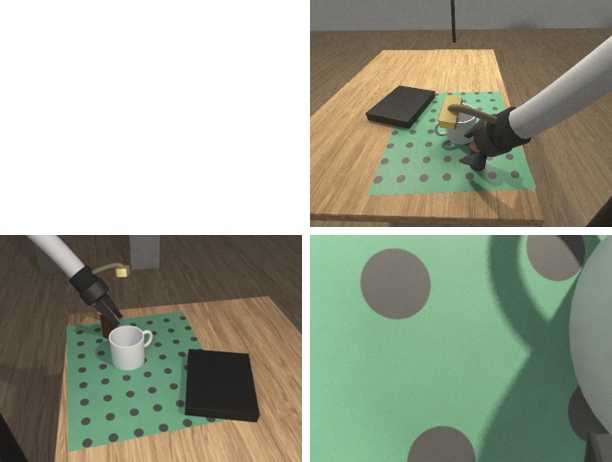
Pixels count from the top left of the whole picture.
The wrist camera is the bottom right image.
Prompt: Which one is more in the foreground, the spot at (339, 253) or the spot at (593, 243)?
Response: spot at (339, 253)

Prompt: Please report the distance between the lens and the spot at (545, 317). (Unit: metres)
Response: 0.198

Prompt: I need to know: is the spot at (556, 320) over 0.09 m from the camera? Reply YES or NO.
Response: YES

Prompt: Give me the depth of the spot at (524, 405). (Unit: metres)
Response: 0.194

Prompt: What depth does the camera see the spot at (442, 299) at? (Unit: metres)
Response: 0.187

